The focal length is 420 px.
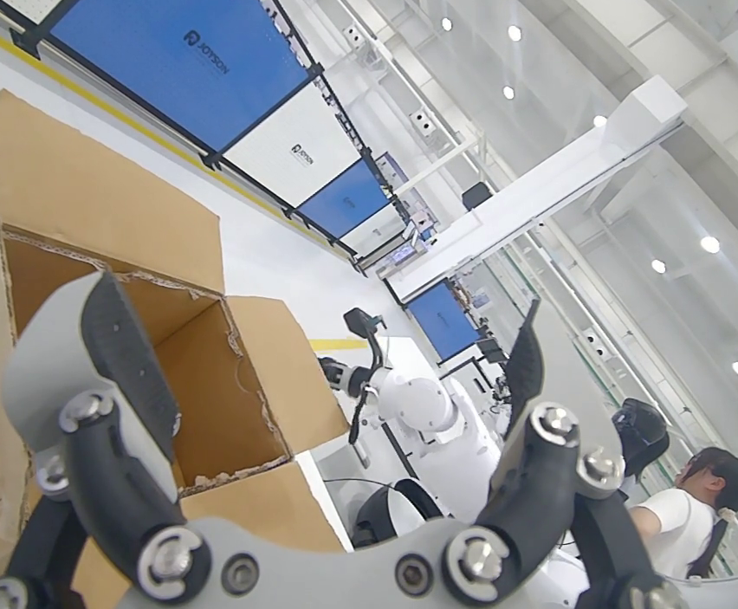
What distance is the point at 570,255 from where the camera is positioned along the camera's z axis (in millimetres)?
8964

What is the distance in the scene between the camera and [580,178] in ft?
24.244

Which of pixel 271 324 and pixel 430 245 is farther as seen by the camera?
pixel 430 245

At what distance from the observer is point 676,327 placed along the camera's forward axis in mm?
8771

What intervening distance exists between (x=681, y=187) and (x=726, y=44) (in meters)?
2.414

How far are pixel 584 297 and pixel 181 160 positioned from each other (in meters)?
8.368

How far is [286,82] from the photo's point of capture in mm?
2920

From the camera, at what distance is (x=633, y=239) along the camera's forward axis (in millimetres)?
8945

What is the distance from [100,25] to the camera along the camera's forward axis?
1895 millimetres

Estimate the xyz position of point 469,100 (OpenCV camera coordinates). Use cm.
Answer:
(217.8, -442.7, 895.2)

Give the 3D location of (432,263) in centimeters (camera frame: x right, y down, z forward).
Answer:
(117.5, -75.7, 777.4)

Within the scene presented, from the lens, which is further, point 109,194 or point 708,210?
point 708,210

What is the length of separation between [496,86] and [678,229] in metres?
4.615

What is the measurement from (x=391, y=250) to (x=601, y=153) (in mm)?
3990

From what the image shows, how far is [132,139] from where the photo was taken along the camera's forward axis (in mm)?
2241

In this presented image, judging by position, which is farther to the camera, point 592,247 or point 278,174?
point 592,247

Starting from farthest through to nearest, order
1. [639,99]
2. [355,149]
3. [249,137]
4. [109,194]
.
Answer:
1. [639,99]
2. [355,149]
3. [249,137]
4. [109,194]

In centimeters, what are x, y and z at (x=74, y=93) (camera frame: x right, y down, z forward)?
(-154.3, -111.3, 193.0)

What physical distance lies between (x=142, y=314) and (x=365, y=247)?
6284 millimetres

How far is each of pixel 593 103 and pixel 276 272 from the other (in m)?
7.632

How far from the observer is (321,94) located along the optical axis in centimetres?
321.5

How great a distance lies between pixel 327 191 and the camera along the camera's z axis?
14.954 ft

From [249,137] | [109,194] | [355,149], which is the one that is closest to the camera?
[109,194]
